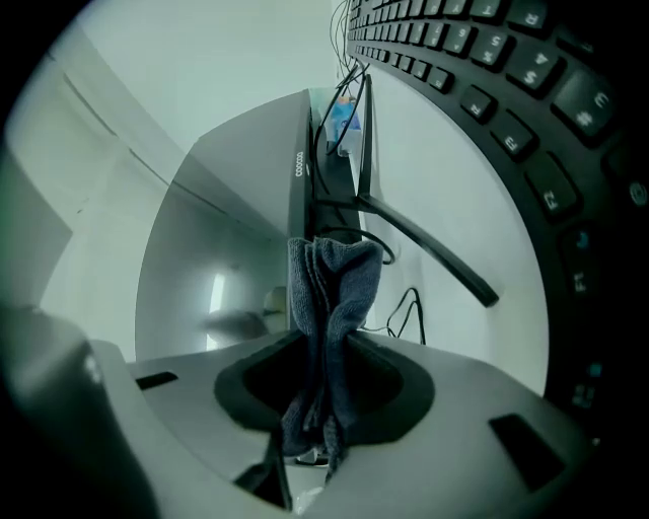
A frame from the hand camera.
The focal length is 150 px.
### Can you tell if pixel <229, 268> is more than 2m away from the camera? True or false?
true

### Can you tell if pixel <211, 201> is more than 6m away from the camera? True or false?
false

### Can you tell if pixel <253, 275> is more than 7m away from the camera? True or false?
false

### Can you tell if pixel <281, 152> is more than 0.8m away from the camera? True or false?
true

